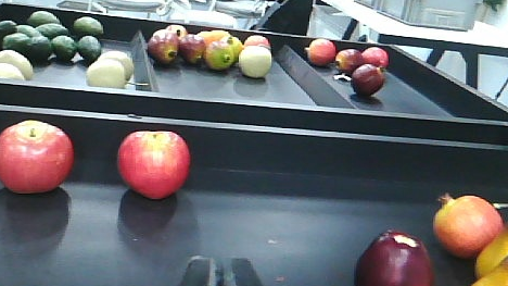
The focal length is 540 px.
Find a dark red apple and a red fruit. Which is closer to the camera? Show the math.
Dark red apple: pixel (393, 273), depth ≈ 53.3 cm
Red fruit: pixel (468, 223), depth ≈ 65.7 cm
Compare the depths: 53.3 < 65.7
Answer: dark red apple
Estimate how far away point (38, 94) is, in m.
0.881
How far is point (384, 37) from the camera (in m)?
2.029
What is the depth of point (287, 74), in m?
1.462
